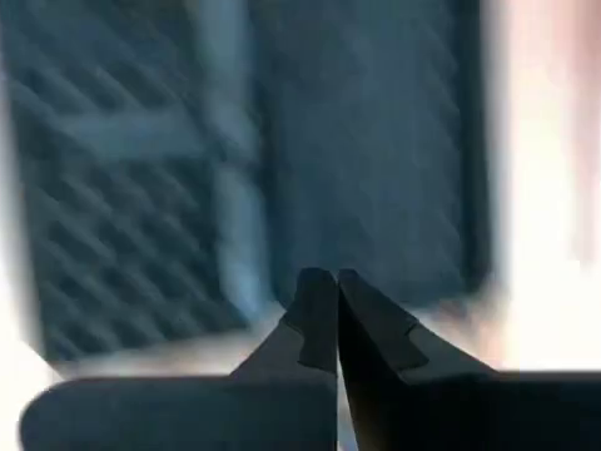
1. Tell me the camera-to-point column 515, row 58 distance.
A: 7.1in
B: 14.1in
A: 7.1in
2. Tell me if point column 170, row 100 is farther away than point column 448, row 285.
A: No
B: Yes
A: No
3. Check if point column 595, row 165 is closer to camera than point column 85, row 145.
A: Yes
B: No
B: No
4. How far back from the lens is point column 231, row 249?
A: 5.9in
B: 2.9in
A: 5.9in
